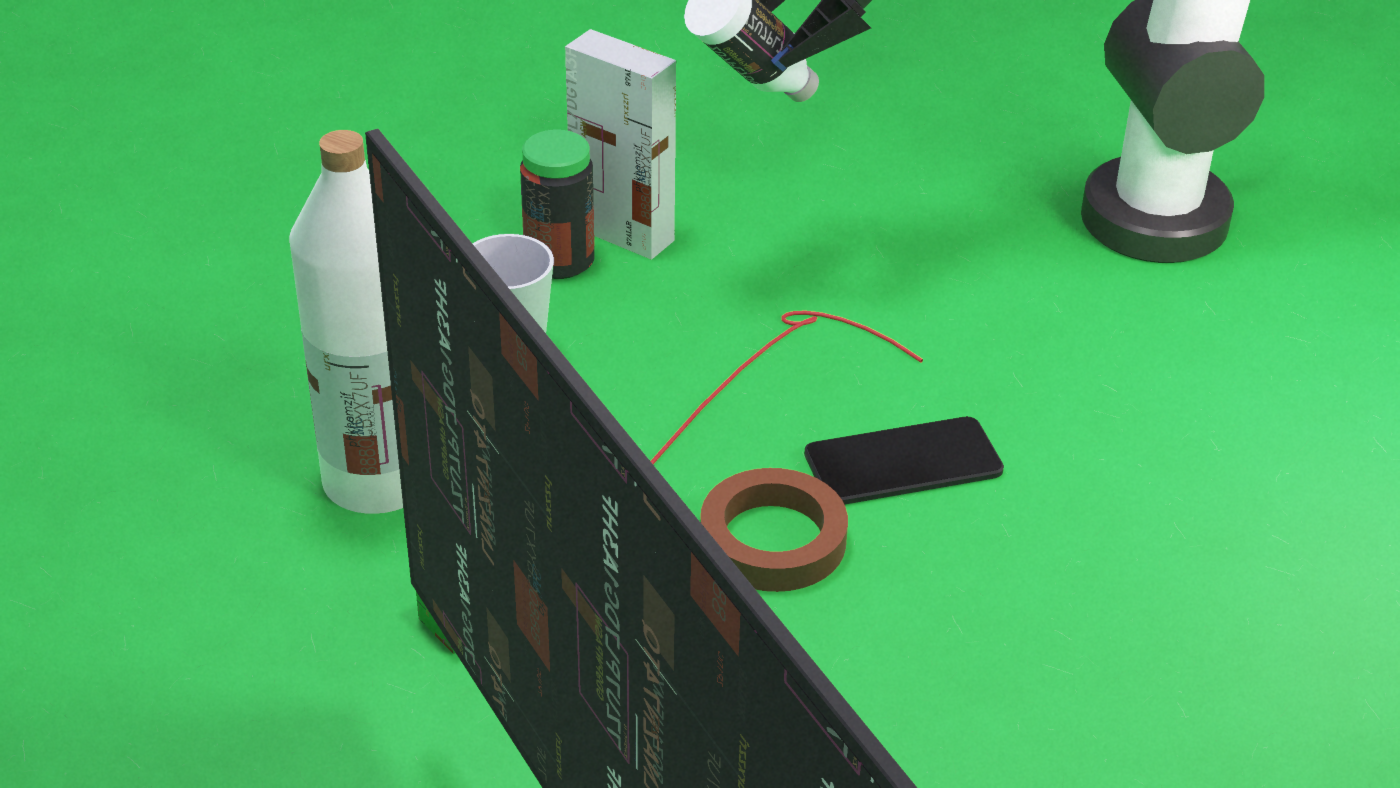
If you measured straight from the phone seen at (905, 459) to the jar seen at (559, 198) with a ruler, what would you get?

0.38 m or so.

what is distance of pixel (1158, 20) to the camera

Around 1.77 m.

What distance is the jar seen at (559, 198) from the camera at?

It's about 1.78 m away.

